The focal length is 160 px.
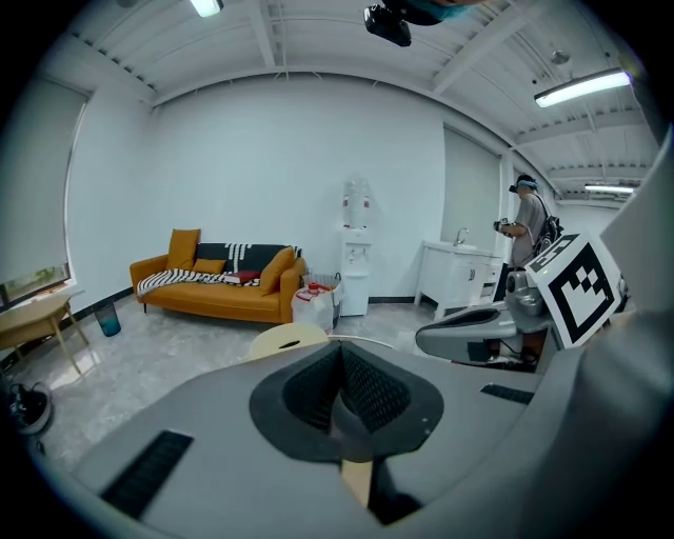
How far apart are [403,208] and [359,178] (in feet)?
2.085

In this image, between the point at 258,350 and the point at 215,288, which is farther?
the point at 215,288

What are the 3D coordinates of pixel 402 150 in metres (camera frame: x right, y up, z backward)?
(0.733, 1.321, -1.514)

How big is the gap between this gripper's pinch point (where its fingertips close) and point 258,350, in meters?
0.341

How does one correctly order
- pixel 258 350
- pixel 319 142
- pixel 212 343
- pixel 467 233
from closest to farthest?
1. pixel 258 350
2. pixel 212 343
3. pixel 319 142
4. pixel 467 233

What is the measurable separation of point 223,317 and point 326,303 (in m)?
0.821

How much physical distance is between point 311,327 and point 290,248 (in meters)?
0.750

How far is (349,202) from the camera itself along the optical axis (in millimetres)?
1389

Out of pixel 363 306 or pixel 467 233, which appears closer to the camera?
pixel 363 306

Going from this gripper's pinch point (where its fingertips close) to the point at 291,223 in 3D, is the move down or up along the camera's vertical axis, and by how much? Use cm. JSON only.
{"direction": "up", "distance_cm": 48.7}

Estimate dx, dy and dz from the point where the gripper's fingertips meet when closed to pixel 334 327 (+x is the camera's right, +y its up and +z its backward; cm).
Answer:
(-4.3, -49.5, -123.5)

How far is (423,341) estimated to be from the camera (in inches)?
5.91

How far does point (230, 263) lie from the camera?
4.861 feet

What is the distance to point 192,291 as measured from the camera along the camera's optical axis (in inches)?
39.15

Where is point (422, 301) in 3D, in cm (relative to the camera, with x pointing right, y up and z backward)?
(109.9, -47.0, -191.2)

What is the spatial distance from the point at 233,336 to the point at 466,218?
301.1 cm

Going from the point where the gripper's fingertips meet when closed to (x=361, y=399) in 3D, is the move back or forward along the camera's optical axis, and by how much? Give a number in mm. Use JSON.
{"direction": "back", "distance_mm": 32}

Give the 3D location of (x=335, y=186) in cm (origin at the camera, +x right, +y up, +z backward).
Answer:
(-3.1, 81.2, -154.3)

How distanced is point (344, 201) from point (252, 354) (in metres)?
1.382

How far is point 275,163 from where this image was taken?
1.422 metres

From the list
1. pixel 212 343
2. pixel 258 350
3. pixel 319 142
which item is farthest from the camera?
pixel 319 142

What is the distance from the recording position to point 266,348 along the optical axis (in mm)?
350

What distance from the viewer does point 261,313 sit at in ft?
3.385

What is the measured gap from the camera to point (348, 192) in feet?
4.517

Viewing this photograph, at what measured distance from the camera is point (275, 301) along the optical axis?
1040mm

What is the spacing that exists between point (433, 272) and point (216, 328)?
7.224 feet

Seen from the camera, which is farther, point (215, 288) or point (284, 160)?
point (284, 160)
